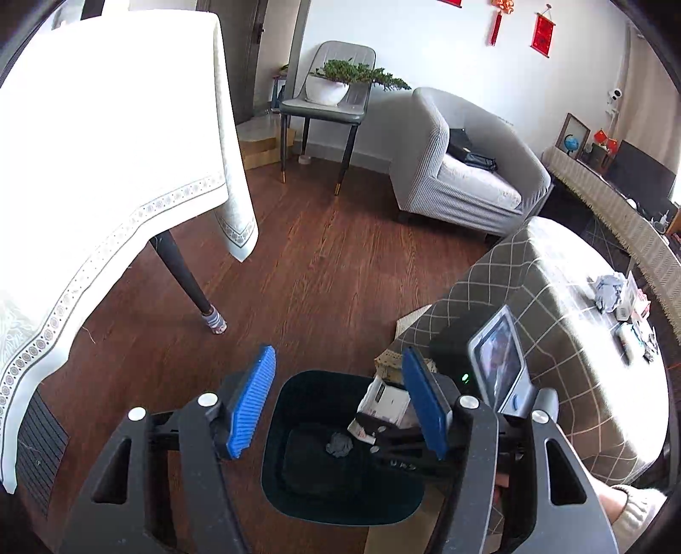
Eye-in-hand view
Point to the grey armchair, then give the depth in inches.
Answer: (460, 170), 37 inches
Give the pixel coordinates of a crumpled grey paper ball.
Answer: (339, 443)
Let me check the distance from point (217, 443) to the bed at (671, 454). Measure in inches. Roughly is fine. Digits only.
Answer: no bed visible
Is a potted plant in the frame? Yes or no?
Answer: yes
